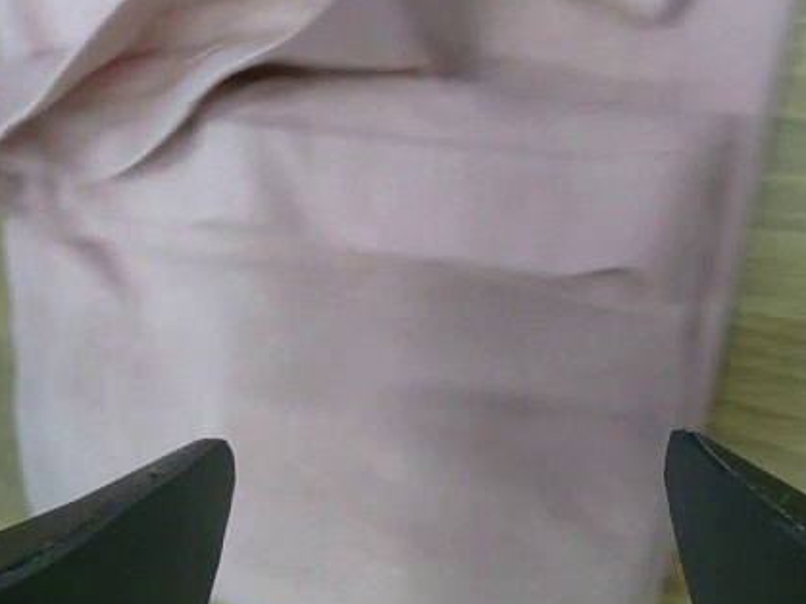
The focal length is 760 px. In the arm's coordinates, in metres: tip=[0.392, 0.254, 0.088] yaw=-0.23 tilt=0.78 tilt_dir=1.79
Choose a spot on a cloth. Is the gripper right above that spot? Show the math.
Cloth: at (368, 176)
Where the gripper would land: (534, 392)
Error right in the picture ≈ -0.044 m
Error up in the picture ≈ 0.055 m
Picture right, in the arm's axes = (cos(yaw), sin(yaw)) = (cos(-0.23), sin(-0.23)) = (0.974, -0.228)
Picture up, in the arm's axes = (-sin(yaw), cos(yaw)) = (0.228, 0.974)
Move = error right × picture right + error up × picture up = -0.044 × (0.974, -0.228) + 0.055 × (0.228, 0.974) = (-0.030, 0.064) m
Target = tip + move = (0.392, 0.254) + (-0.030, 0.064) = (0.362, 0.318) m
Length of the move = √((-0.030)² + 0.064²) = 0.071 m
Lined up (within 0.02 m)? 0.071 ≥ 0.02, so no
